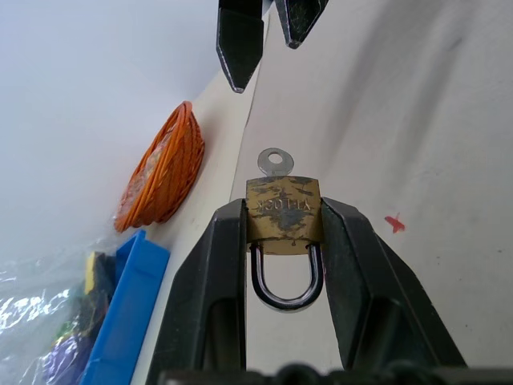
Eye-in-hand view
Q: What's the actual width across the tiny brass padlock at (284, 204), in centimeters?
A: It measures about 2.1 cm.
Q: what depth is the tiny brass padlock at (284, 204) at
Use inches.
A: I'd say 3.5 in.
